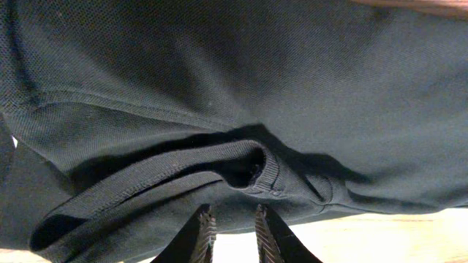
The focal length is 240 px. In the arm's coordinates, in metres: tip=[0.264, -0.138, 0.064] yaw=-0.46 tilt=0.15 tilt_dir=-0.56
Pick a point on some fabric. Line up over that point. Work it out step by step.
Fabric: pixel (236, 104)
Spot straight below the gripper: (222, 152)
Error right in the picture ≈ 0.008 m
Error up in the picture ≈ 0.029 m
Picture right, in the arm's axes = (cos(yaw), sin(yaw)) = (cos(-0.46), sin(-0.46)) = (0.896, -0.444)
Picture up, in the arm's axes = (-sin(yaw), cos(yaw)) = (0.444, 0.896)
Move = error right * picture right + error up * picture up = 0.008 * (0.896, -0.444) + 0.029 * (0.444, 0.896) = (0.020, 0.022) m
Target = tip + move = (0.264, -0.138) + (0.020, 0.022) = (0.284, -0.116) m
Distance to move = sqrt(0.020^2 + 0.022^2) = 0.030 m
Lined up before the move (within 0.02 m)? 0.030 >= 0.02, so no
